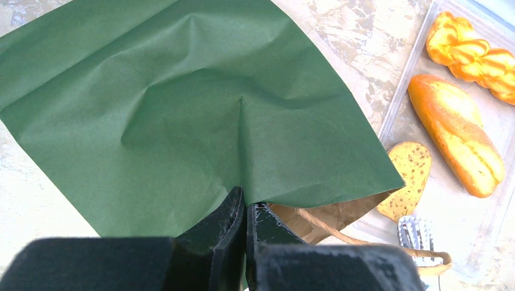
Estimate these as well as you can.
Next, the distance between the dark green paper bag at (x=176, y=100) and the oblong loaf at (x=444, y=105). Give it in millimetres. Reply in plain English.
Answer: The distance is about 342 mm.
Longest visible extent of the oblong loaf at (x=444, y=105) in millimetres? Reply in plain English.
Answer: Roughly 184 mm.
